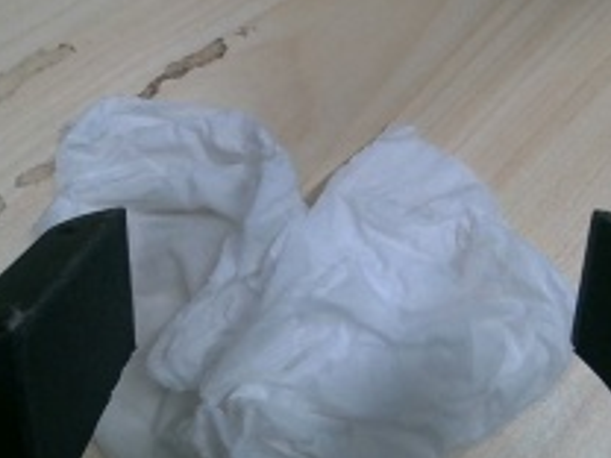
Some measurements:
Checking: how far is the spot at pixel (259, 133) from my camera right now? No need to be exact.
0.15 meters
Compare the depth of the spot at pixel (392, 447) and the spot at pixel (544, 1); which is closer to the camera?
The spot at pixel (392, 447)
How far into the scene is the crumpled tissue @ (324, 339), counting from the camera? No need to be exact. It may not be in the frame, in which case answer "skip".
0.13 meters
